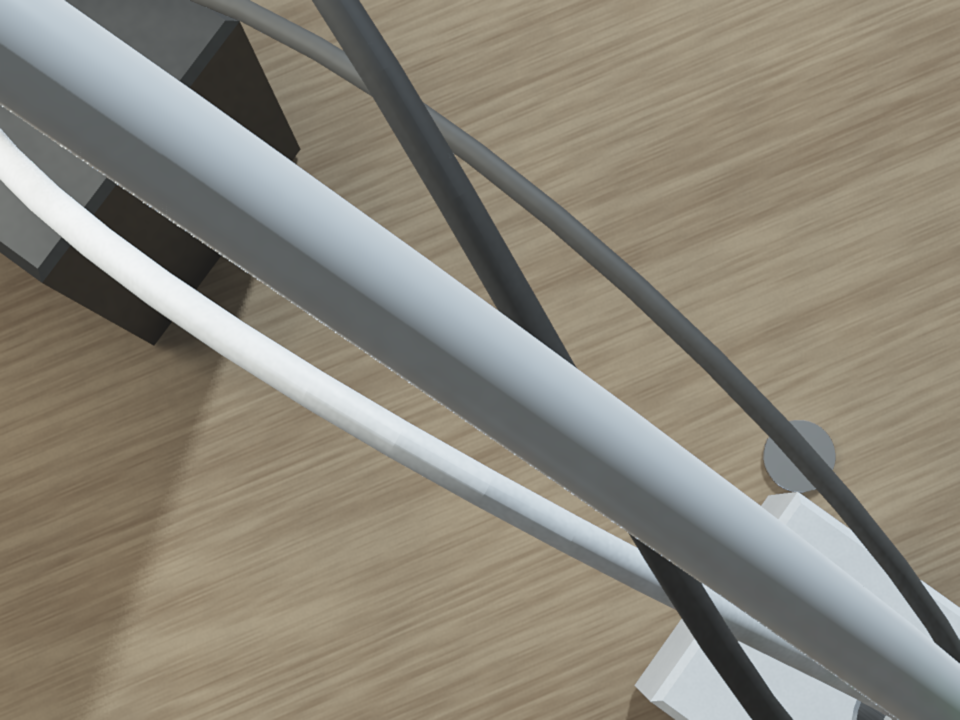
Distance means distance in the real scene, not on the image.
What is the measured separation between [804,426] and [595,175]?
3.62 inches

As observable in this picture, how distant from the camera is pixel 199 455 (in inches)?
19.06

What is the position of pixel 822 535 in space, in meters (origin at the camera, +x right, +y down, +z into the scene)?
(0.086, 0.044, 0.433)

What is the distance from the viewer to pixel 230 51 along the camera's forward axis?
1.229 ft

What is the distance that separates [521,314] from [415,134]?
24mm

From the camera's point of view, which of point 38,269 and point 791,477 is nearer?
point 38,269

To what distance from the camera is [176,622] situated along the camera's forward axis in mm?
480

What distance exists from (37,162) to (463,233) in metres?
0.192

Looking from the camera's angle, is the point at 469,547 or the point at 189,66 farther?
the point at 469,547

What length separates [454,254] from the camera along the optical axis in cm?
49.0

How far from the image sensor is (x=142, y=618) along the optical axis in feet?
1.574

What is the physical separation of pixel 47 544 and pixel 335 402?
0.281 m

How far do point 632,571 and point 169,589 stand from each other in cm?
27.1

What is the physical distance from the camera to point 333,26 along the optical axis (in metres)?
0.196

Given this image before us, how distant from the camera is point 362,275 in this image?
159mm

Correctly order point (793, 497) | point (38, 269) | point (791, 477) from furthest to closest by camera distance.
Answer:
point (791, 477), point (793, 497), point (38, 269)

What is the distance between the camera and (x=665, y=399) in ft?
1.593

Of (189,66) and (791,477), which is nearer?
(189,66)

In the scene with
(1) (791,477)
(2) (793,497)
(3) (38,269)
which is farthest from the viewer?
(1) (791,477)

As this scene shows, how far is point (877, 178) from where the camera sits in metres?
0.492

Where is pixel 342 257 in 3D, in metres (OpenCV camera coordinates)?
(-0.013, -0.009, 0.158)

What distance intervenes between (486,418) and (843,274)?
0.337m

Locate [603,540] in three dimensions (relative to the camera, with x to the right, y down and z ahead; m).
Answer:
(0.017, 0.024, 0.231)
